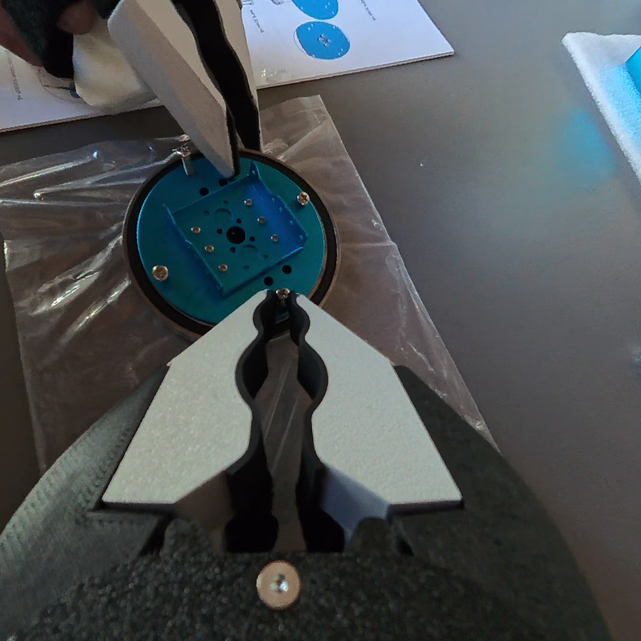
the spot at pixel (217, 410) depth value	8 centimetres
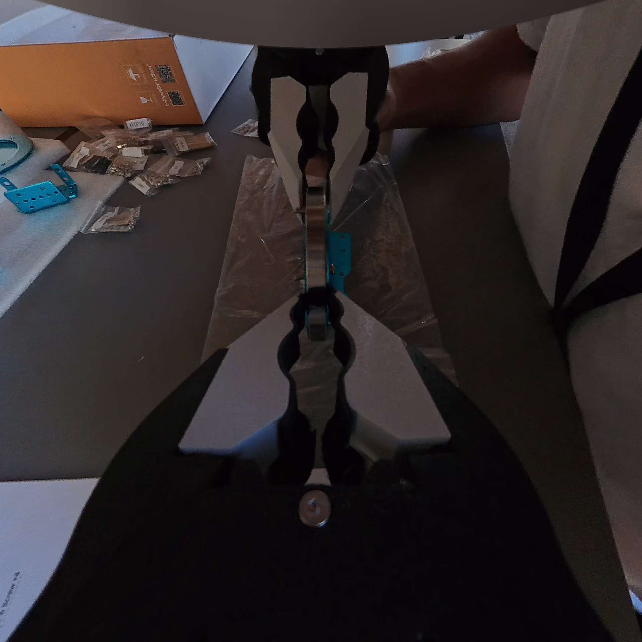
the spot at pixel (390, 275) depth value	23 centimetres
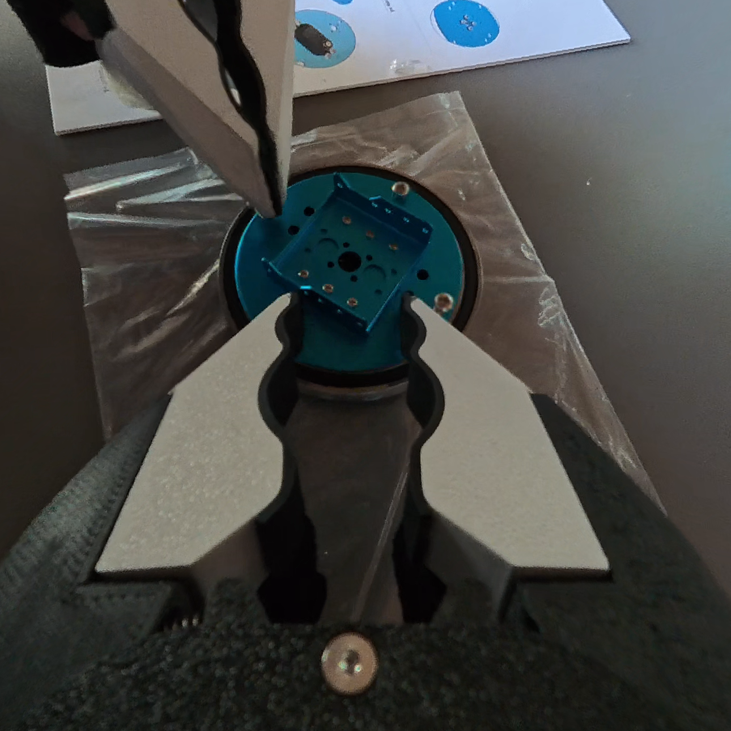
the spot at pixel (440, 476) depth value	8 centimetres
